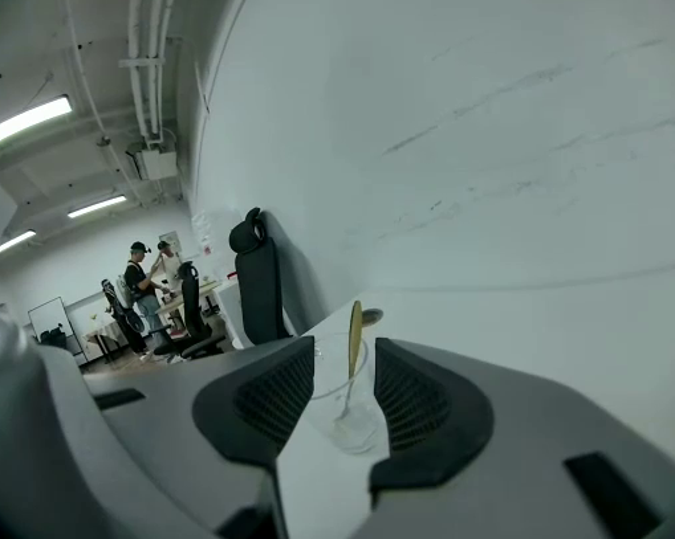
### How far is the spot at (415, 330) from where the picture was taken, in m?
0.314

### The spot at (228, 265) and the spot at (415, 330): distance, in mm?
1207

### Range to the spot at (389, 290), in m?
0.500

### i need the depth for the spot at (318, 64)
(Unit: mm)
354

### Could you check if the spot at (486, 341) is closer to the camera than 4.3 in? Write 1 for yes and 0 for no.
0

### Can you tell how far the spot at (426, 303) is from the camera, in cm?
37.4

